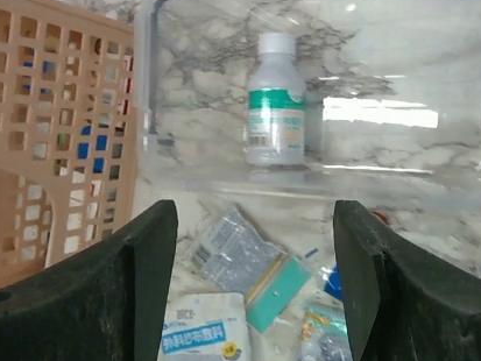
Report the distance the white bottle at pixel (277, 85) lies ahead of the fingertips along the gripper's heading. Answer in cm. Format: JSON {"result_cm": 17.4}
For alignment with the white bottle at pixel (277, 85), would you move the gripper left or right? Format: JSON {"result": "right"}
